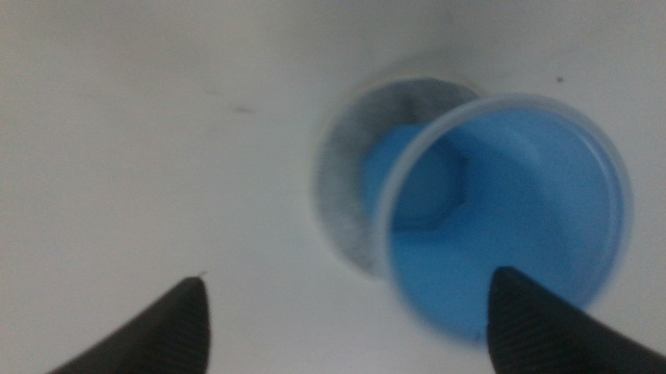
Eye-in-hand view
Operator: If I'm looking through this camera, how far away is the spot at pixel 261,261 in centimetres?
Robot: 20.0
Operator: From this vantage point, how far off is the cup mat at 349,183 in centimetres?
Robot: 19.9
